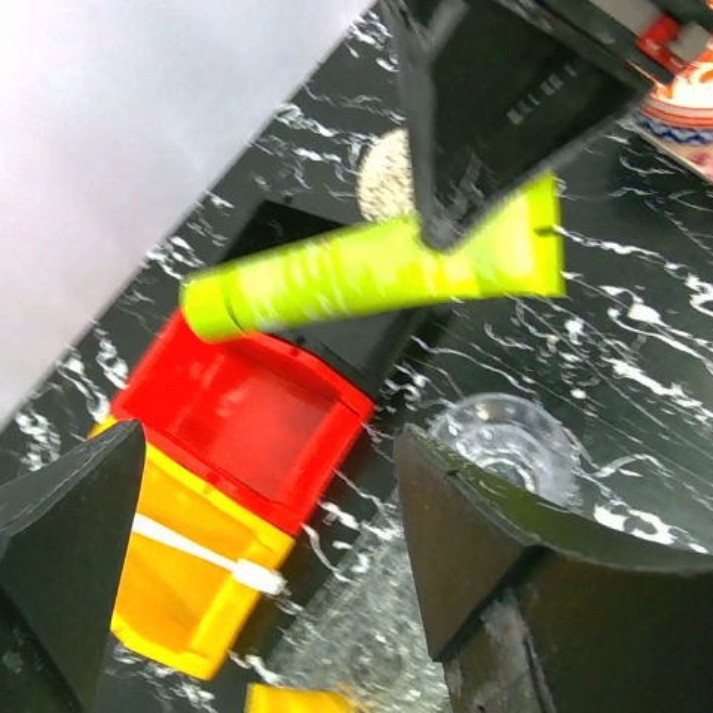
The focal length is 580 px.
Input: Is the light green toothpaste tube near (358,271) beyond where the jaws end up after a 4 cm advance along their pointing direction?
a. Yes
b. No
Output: a.
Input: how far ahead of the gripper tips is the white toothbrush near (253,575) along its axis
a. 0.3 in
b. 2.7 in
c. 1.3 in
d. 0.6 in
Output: b.
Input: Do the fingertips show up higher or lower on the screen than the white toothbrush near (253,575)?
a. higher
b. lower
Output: a.
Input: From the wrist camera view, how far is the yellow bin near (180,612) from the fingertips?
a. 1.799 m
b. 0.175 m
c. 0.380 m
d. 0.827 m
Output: c.
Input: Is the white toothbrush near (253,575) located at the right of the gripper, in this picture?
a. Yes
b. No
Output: b.
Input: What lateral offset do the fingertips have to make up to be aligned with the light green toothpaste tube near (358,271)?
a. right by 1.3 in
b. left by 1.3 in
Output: a.
